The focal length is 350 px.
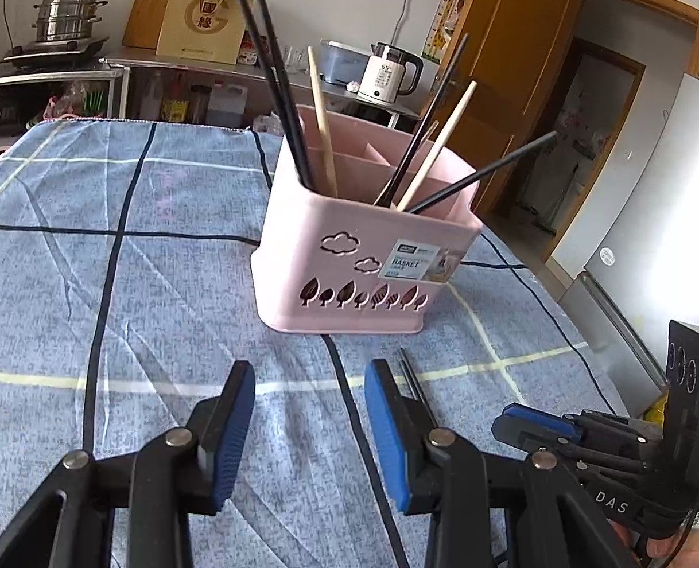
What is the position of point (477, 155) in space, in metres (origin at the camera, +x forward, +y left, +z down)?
(1.609, -0.656, -0.631)

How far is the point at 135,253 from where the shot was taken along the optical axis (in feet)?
0.81

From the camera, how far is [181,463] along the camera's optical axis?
66 mm

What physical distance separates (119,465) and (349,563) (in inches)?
5.53

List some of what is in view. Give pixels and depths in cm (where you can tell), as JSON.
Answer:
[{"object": "paper bag", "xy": [204, 22], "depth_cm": 91.3}, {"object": "open door", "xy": [514, 28], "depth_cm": 114.2}, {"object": "blue checked tablecloth", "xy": [84, 286], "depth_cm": 20.2}, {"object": "fridge", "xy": [657, 240]}, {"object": "steamer pot", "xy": [69, 19], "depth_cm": 63.8}, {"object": "pink utensil basket", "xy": [359, 252], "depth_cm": 22.8}]

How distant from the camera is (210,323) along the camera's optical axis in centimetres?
22.7

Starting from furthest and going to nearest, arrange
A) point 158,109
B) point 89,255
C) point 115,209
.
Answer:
point 158,109, point 115,209, point 89,255

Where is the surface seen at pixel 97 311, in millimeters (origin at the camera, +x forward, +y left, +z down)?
(194, 169, 19)

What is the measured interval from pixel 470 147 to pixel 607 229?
1638 millimetres

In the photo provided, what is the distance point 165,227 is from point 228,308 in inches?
4.43

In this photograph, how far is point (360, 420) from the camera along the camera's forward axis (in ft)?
0.71

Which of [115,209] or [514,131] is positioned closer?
[115,209]

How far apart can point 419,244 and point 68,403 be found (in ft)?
0.80

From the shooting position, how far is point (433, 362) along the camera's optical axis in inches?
11.13

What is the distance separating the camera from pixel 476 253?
1.562ft

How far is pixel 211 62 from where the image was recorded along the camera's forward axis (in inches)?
39.98

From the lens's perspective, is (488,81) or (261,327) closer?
(261,327)

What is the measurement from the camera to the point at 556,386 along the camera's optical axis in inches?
12.54
